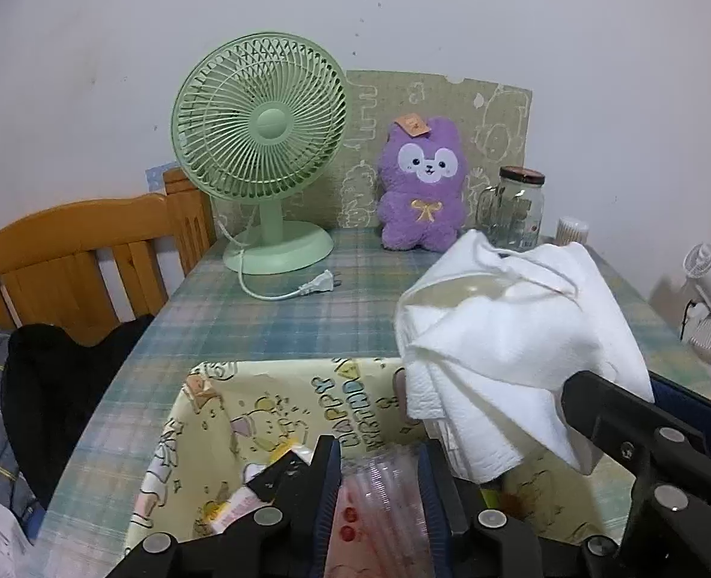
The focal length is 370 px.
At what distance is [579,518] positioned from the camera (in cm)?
11.2

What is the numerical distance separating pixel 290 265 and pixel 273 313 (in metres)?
0.112

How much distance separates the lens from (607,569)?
0.043 m

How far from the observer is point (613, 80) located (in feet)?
1.591

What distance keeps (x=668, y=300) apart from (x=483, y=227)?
0.592 m

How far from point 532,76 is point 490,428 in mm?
640

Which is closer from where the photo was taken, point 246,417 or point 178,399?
point 178,399

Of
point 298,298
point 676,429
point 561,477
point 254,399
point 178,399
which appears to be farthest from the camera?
point 298,298

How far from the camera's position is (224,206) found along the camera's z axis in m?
0.634

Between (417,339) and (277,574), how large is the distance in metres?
0.071

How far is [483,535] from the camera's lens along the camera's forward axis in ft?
0.202

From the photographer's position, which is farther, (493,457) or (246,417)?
(246,417)

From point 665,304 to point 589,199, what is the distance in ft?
1.316

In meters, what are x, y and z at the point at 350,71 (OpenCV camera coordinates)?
(-0.013, -0.355, 0.526)

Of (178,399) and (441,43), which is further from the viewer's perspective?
(441,43)

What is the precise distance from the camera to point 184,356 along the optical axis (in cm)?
35.3

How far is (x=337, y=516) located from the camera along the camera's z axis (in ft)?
0.515

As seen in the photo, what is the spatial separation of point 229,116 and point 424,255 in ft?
1.109

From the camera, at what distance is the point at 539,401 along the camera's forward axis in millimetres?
97

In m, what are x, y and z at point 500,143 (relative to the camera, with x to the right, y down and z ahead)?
(0.244, -0.262, 0.575)

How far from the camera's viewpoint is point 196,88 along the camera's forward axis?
335 mm

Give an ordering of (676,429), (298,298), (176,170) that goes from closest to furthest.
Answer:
(676,429)
(298,298)
(176,170)

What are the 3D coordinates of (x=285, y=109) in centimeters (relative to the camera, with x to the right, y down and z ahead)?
(-7.9, -20.4, 37.6)
